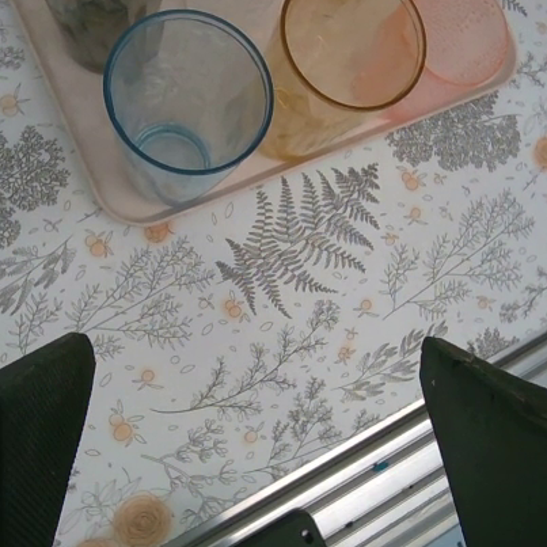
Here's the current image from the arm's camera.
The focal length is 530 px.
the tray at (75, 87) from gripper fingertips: 31cm
